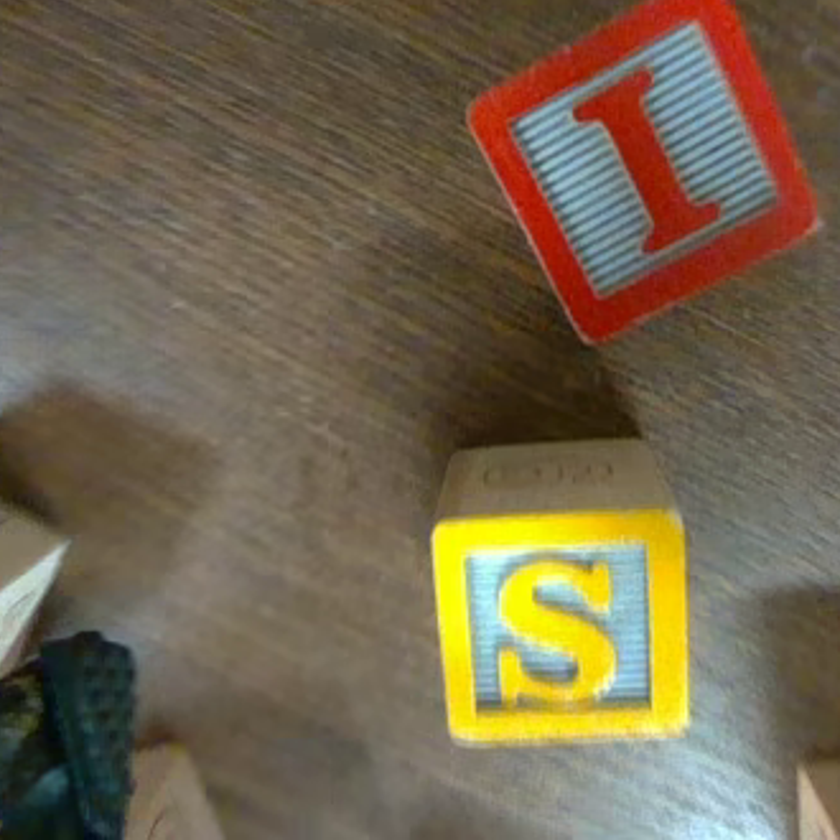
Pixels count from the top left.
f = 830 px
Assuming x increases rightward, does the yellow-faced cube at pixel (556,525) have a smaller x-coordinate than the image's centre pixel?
No
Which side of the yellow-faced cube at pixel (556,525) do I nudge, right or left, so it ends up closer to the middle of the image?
Right
